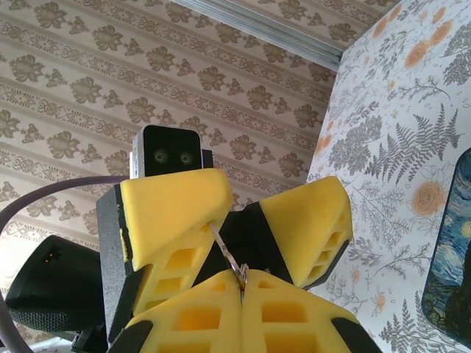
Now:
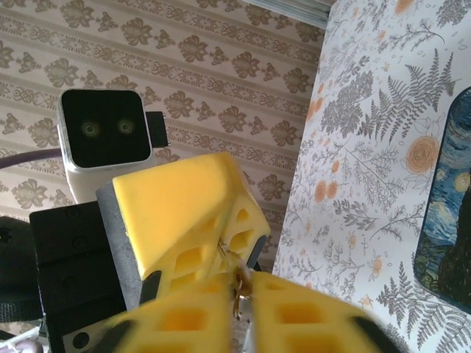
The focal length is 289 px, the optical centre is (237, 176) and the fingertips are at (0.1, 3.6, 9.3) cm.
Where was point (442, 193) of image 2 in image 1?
[449, 237]
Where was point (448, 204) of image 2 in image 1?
[455, 248]
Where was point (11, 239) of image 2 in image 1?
[61, 257]
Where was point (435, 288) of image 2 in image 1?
[442, 325]
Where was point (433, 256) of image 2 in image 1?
[441, 295]
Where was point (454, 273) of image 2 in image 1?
[460, 312]
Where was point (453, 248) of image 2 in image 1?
[460, 288]
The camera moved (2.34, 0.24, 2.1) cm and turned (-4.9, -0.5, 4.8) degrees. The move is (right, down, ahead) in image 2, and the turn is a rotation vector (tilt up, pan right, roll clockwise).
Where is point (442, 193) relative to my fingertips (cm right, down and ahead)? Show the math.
In image 1: (449, 237)
Lens distortion: small
With the camera's turn undone = (449, 237) rotated by (4.9, 0.5, -4.8) degrees = (454, 194)
Parallax in x = 454 - 442 = 12 px
Pixels from centre = 454 - 237 = 217 px
Depth = (focal length · move right - pixels from centre · move ahead) / parallax = (289 · 2.34 - 217 · 2.1) / 12 = (676.26 - 455.7) / 12 = 220.56 / 12 = 18.4 cm
Right of the camera ≈ 13.3 cm
Down from the camera ≈ 1.1 cm
From the fingertips = (right, down, depth) - fingertips = (13.3, 1.1, 18.4) - (0.1, 3.6, 9.3) = (13.2, -2.5, 9.1) cm
Would the fingertips close on that exact spot? no
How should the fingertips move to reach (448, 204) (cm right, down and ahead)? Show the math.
In image 1: (455, 248)
Lens distortion: small
With the camera's turn undone = (455, 248) rotated by (4.9, 0.5, -4.8) degrees = (460, 204)
Parallax in x = 460 - 448 = 12 px
Pixels from centre = 460 - 237 = 223 px
Depth = (focal length · move right - pixels from centre · move ahead) / parallax = (289 · 2.34 - 223 · 2.1) / 12 = (676.26 - 468.3) / 12 = 207.96 / 12 = 17.3 cm
Right of the camera ≈ 12.8 cm
Down from the camera ≈ 1.7 cm
From the fingertips = (right, down, depth) - fingertips = (12.8, 1.7, 17.3) - (0.1, 3.6, 9.3) = (12.7, -1.9, 8.0) cm
Would the fingertips close on that exact spot? no
